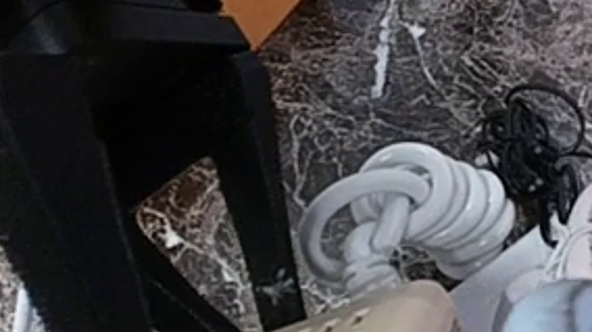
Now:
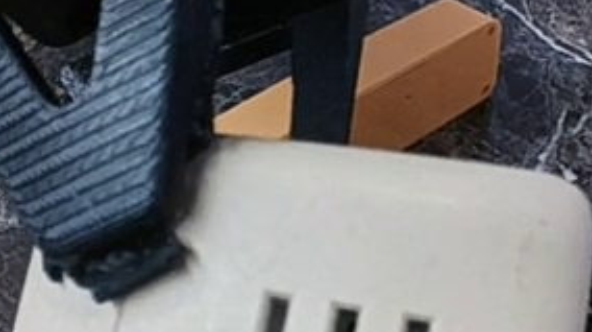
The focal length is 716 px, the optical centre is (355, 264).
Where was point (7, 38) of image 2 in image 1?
moved
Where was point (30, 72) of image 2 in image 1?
moved
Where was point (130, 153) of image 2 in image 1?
moved
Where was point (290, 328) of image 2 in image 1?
moved
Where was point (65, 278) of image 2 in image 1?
moved
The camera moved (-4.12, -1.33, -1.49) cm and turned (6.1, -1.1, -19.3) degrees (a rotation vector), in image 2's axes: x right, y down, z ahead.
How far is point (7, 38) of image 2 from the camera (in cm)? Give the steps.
In image 1: it moved, so can't triangulate
Depth ≈ 6.8 cm
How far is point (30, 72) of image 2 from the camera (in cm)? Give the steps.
In image 1: it moved, so can't triangulate
Depth ≈ 6.7 cm
